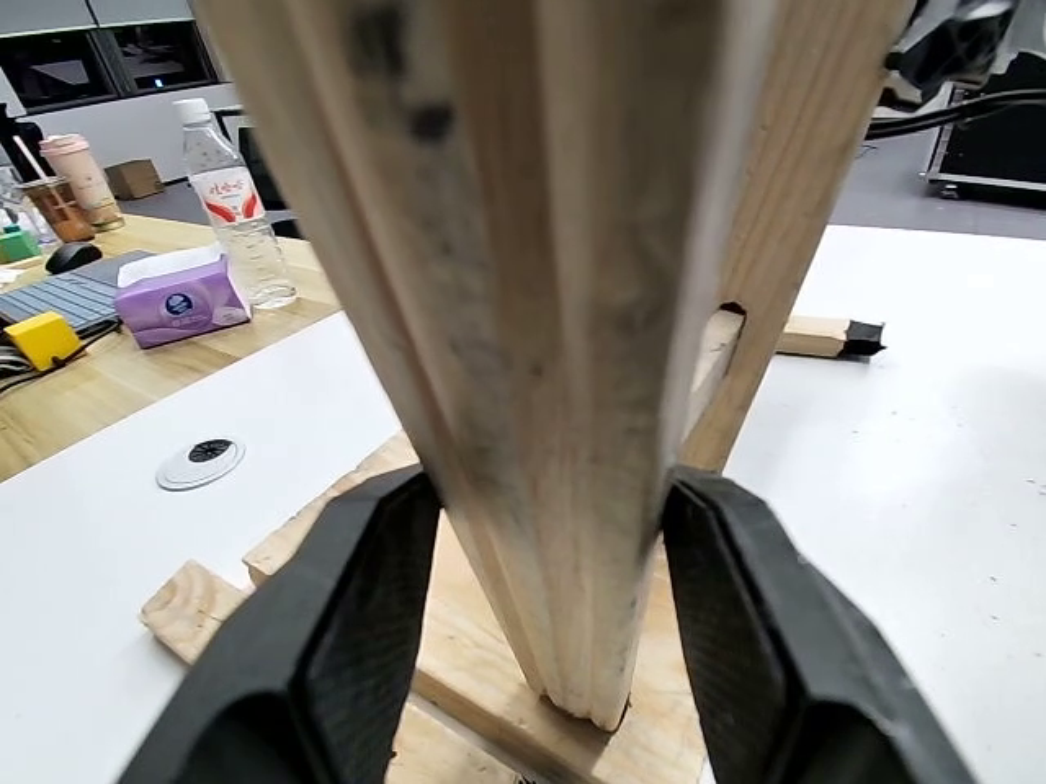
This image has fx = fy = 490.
For the bottle at pixel (219, 178), is its width over 4.4 centimetres? -> yes
how far away is the bottle at pixel (219, 178) from the camera in this shot
Give it in cm. -> 51.8 centimetres
